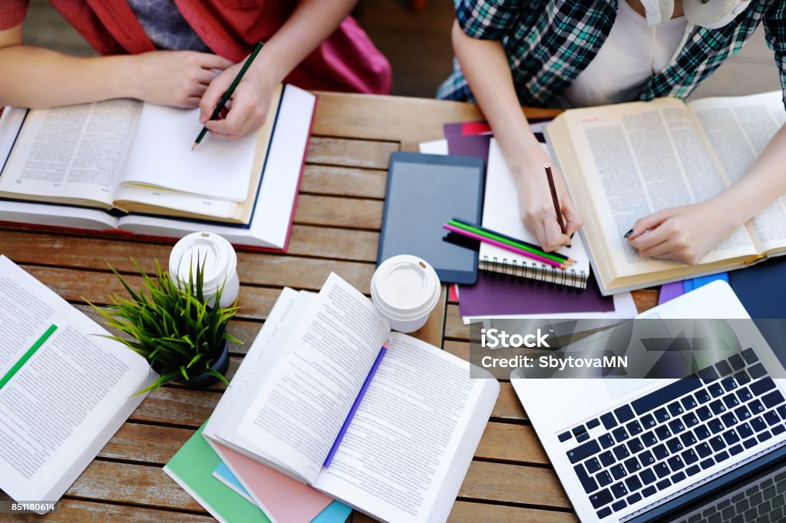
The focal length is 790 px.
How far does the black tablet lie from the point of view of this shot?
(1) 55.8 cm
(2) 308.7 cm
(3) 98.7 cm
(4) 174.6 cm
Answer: 3
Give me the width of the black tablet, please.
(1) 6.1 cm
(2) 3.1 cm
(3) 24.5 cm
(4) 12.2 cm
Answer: 4
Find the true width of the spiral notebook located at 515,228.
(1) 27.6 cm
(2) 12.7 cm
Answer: 2
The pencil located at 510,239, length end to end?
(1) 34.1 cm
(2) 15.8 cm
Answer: 2
